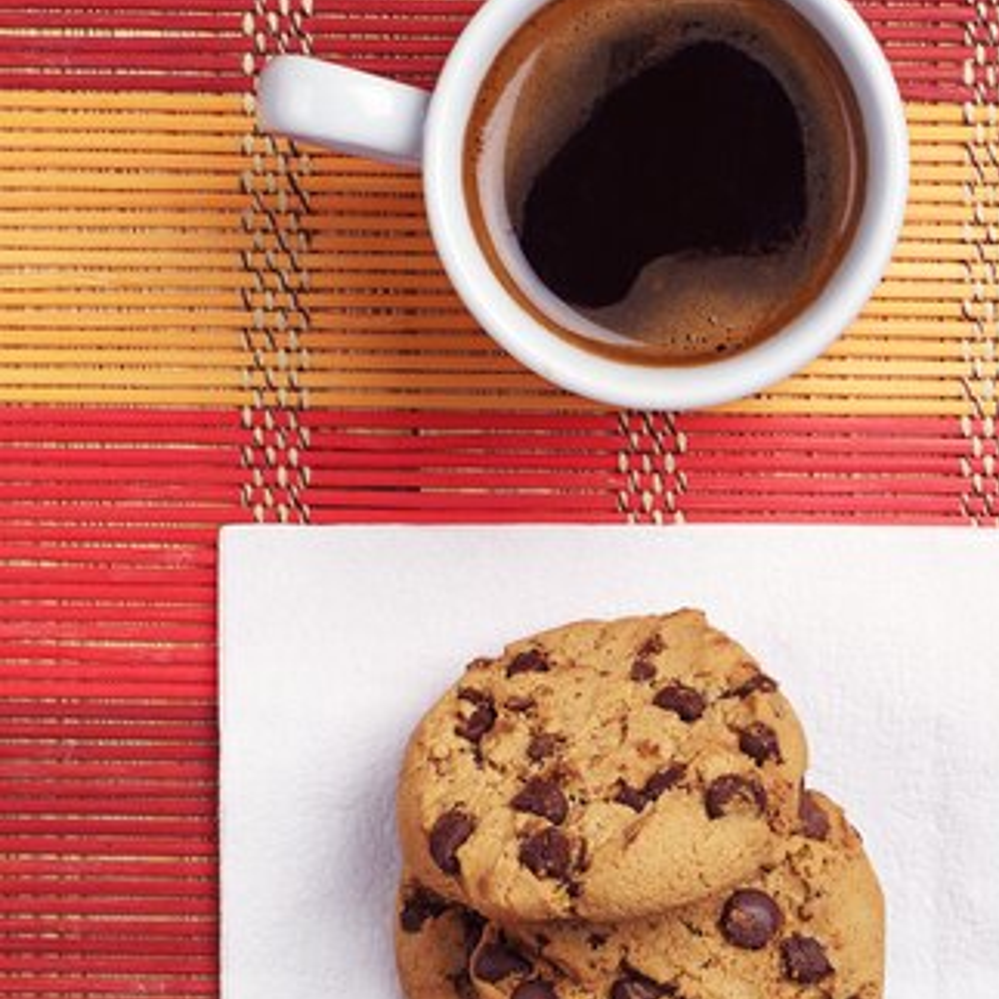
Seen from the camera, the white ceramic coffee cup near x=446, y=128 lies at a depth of 397 mm.
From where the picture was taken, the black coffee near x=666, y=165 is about 412 mm away.
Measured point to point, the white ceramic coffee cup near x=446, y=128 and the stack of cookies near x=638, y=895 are 110 mm apart.
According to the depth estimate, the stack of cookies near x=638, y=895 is 403 mm from the camera.
